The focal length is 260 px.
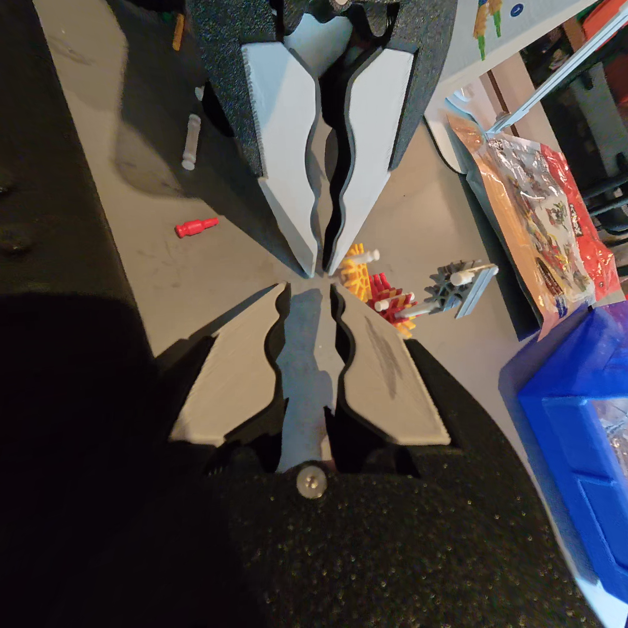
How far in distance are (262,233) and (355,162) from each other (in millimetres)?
66

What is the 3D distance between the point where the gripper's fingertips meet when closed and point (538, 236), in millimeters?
332

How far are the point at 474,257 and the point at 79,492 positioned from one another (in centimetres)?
31.2

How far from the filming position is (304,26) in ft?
0.327

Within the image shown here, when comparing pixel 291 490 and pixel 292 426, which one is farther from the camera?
pixel 292 426

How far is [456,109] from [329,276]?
0.290 metres

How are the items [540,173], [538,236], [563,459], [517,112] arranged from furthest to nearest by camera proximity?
[540,173]
[538,236]
[517,112]
[563,459]

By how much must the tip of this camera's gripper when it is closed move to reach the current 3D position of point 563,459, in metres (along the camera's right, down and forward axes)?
(0.203, 0.133, 0.062)

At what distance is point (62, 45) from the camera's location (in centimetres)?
12.9

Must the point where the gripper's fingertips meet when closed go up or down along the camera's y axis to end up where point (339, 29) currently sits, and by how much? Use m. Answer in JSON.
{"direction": "up", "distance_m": 0.097}

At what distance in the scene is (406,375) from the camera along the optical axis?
3.17 inches

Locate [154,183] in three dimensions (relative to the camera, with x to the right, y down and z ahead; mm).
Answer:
(-82, -67, 135)

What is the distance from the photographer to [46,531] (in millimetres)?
80

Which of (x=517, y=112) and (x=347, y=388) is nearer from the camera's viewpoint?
(x=347, y=388)

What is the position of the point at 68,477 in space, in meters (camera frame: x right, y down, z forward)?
(-0.079, 0.052, 0.084)

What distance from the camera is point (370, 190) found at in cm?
12.8

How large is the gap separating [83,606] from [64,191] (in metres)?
0.127

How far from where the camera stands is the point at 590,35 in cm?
112.1

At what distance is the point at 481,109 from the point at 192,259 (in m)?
0.408

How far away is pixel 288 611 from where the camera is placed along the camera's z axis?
37 mm

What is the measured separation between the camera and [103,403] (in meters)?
0.093

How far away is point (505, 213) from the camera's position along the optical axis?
265mm

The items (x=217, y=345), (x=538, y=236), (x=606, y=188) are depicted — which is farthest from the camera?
(x=606, y=188)

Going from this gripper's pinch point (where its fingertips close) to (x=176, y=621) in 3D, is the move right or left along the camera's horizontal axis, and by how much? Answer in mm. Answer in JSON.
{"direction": "left", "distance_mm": 19}

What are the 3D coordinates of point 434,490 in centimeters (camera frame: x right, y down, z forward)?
(2.3, 3.4, 5.0)

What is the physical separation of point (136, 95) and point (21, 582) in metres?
0.204

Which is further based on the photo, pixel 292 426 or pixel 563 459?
pixel 563 459
